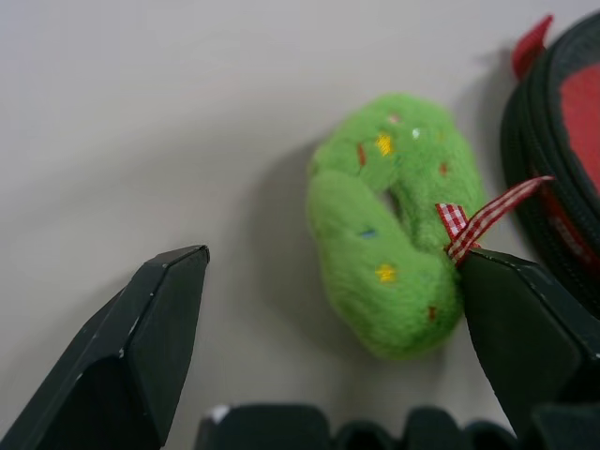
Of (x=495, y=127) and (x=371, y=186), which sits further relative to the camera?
(x=495, y=127)

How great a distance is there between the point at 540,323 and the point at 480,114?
109mm

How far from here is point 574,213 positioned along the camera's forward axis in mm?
113

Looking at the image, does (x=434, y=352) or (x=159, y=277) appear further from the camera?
(x=434, y=352)

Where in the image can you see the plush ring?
(357, 244)

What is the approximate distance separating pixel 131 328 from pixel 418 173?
0.083 meters

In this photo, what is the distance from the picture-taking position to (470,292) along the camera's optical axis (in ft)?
0.303

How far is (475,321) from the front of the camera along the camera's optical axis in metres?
0.090

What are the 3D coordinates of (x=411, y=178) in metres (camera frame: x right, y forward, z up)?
(0.032, 0.106, 0.014)

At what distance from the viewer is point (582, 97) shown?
14.3 cm

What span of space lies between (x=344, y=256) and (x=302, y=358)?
0.030 m

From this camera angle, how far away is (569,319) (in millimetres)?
64

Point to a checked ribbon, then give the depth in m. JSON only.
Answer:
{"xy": [482, 217], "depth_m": 0.100}

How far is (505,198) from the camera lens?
0.110m

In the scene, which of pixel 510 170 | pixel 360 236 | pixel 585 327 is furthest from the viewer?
pixel 510 170

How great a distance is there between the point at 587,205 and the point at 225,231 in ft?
0.365

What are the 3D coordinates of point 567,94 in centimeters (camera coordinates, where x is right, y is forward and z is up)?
(10.4, 14.1, 5.2)

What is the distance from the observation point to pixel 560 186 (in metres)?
0.117

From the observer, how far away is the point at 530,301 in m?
0.069
